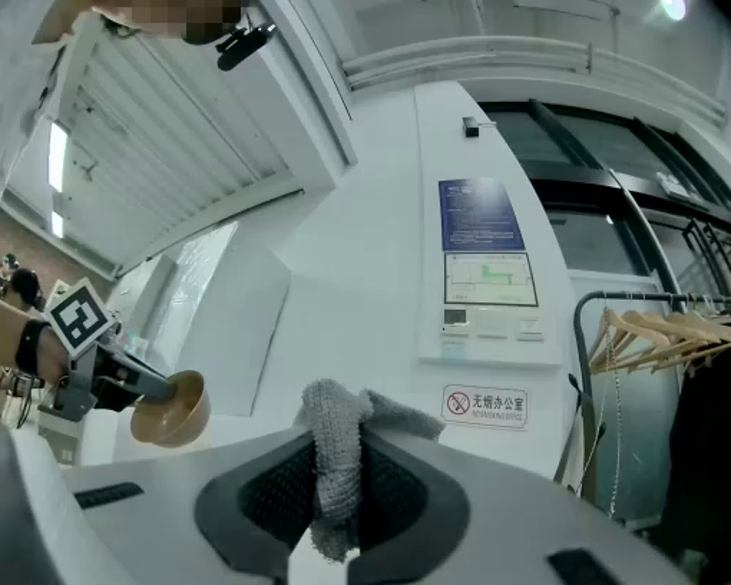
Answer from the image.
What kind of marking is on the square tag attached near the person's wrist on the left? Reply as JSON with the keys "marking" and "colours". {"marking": "blocky square fiducial marker pattern", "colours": ["black", "white"]}
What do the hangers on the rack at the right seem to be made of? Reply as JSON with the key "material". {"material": "wood"}
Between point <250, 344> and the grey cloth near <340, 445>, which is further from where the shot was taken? point <250, 344>
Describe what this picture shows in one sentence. A wide-angle view from a gripper holding a grey cloth in a white-walled office, with another gripper holding a brown bowl on the left and a clothes rack with hangers on the right.
